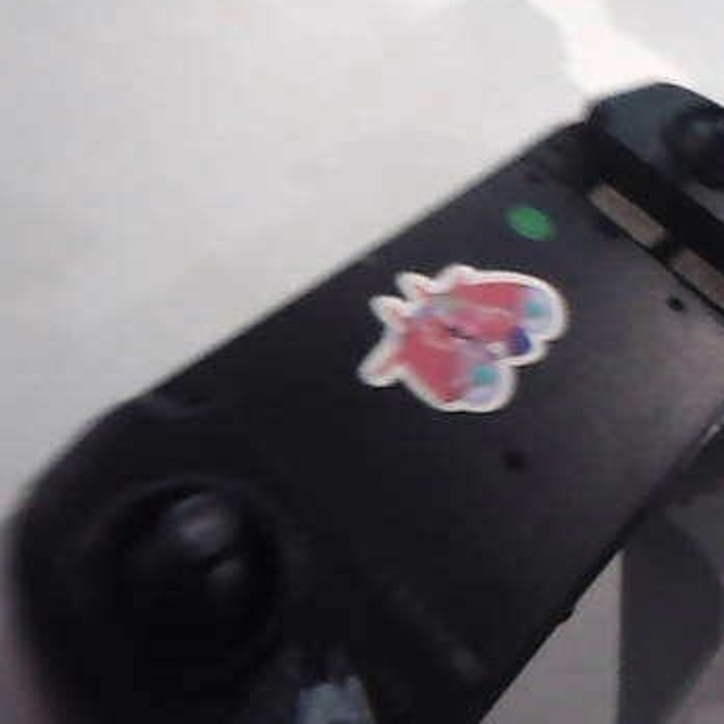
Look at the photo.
**The reddish sticker is how far from the camera? A rough figure will do. Tell me briefly.**
The reddish sticker sits about 0.20 m away.

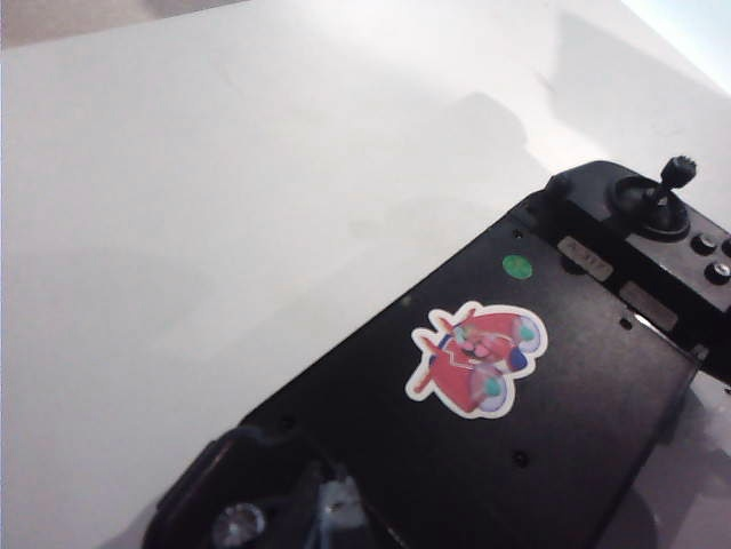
**The remote control at (491, 400) is how far from the camera? A rough figure will do. Tell me briefly.**
The remote control at (491, 400) sits about 0.14 m away.

